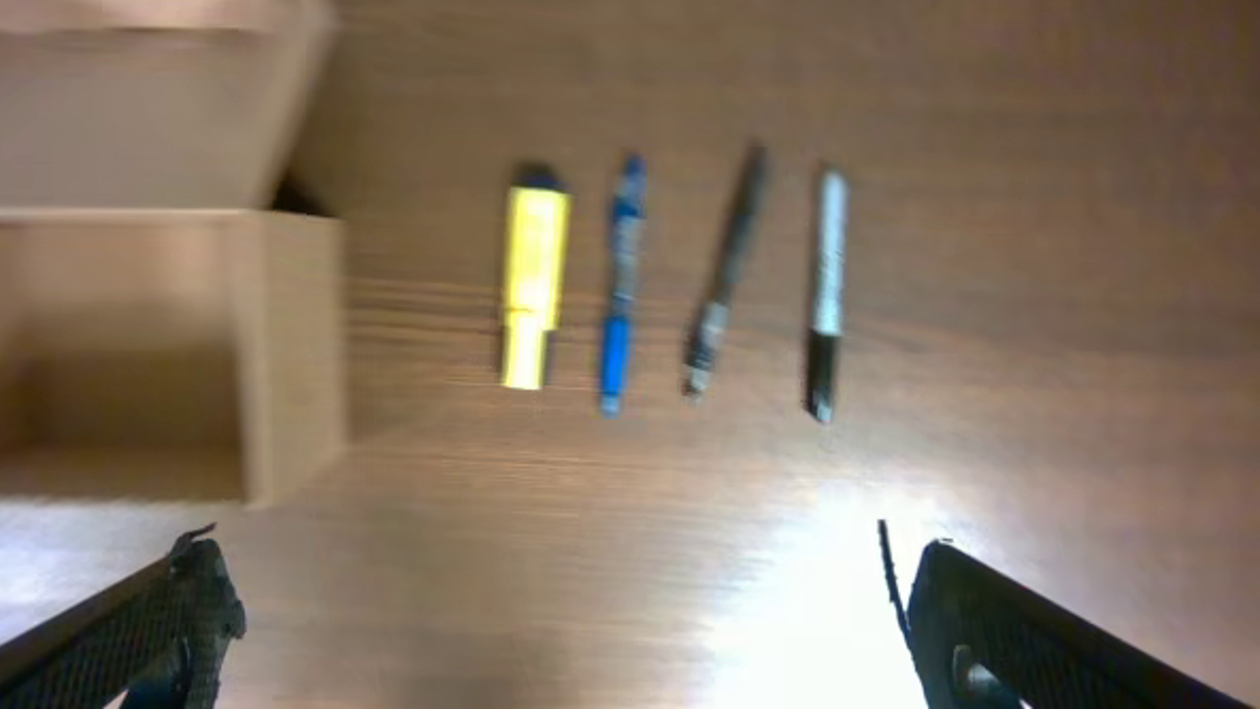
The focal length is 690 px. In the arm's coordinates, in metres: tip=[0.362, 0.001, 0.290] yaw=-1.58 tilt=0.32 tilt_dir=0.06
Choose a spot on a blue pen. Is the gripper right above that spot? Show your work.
Blue pen: at (628, 201)
Spot straight below the gripper: (587, 330)
Offset right in the image ~ 0.021 m
Offset up in the image ~ 0.071 m
Image right, in the arm's axes = (cos(yaw), sin(yaw)) = (cos(-1.58), sin(-1.58)) = (-0.009, -1.000)
Image up, in the arm's axes = (-sin(yaw), cos(yaw)) = (1.000, -0.009)
Move = offset right * image right + offset up * image up = 0.021 * (-0.009, -1.000) + 0.071 * (1.000, -0.009) = (0.071, -0.022) m
Target = tip + move = (0.362, 0.001) + (0.071, -0.022) = (0.433, -0.021) m
Length of the move = sqrt(0.071**2 + (-0.022)**2) = 0.074 m
Lined up (within 0.02 m)? 0.074 >= 0.02, so no
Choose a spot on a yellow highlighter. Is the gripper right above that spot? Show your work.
Yellow highlighter: at (539, 205)
Spot straight below the gripper: (587, 330)
Offset right in the image ~ -0.027 m
Offset up in the image ~ 0.069 m
Image right, in the arm's axes = (cos(yaw), sin(yaw)) = (cos(-1.58), sin(-1.58)) = (-0.009, -1.000)
Image up, in the arm's axes = (-sin(yaw), cos(yaw)) = (1.000, -0.009)
Move = offset right * image right + offset up * image up = -0.027 * (-0.009, -1.000) + 0.069 * (1.000, -0.009) = (0.069, 0.026) m
Target = tip + move = (0.362, 0.001) + (0.069, 0.026) = (0.431, 0.027) m
Length of the move = sqrt(0.069**2 + 0.026**2) = 0.074 m
Lined up (within 0.02 m)? 0.074 >= 0.02, so no
